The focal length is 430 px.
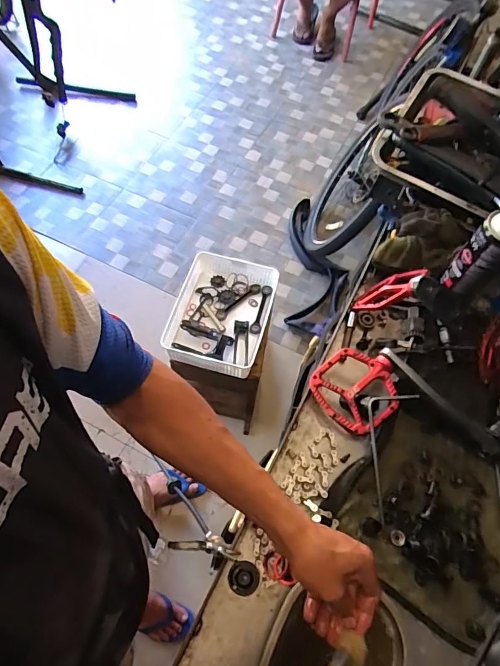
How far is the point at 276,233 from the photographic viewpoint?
1.925 m

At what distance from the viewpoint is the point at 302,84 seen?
8.440 ft

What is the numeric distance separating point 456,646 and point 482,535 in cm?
13.3

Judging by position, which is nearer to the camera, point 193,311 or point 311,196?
point 193,311

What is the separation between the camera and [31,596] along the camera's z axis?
29.1 cm

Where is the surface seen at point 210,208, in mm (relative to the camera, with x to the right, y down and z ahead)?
(-190, -582, 1999)

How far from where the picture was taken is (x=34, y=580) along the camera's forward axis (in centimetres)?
29.3

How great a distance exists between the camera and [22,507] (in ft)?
0.876

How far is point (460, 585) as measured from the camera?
535 millimetres

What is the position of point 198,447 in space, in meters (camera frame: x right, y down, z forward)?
(-0.053, 0.117, 0.428)

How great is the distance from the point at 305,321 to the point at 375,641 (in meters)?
1.237

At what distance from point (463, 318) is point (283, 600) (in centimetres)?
45.6

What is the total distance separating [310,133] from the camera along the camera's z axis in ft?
7.585

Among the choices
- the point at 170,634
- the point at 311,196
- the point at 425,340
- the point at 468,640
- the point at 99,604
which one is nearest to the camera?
the point at 99,604

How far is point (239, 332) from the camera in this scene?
118.8cm

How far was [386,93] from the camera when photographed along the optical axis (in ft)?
7.443

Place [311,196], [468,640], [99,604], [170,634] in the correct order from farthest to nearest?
1. [311,196]
2. [170,634]
3. [468,640]
4. [99,604]

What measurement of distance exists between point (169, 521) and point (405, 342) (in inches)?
40.51

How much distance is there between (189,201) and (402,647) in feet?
6.096

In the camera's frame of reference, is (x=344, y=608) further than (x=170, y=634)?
No

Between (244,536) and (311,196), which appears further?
(311,196)

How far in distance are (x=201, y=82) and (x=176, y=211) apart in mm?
981

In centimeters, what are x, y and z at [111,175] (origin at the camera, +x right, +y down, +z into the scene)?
(-66.8, -75.9, 204.6)
